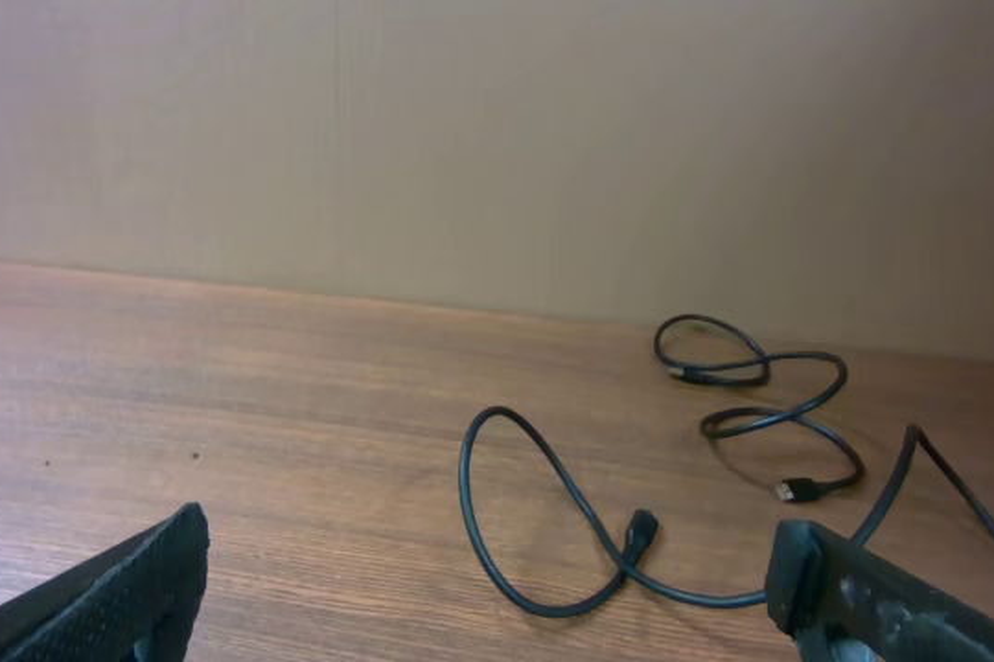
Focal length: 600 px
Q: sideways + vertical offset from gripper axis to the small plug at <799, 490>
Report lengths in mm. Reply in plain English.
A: The sideways and vertical offset from the gripper's axis to the small plug at <799, 490> is 198mm right and 188mm down.
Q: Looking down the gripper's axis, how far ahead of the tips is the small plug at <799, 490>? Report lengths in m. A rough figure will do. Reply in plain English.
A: To be level with the small plug at <799, 490>, the gripper must still advance 0.24m.
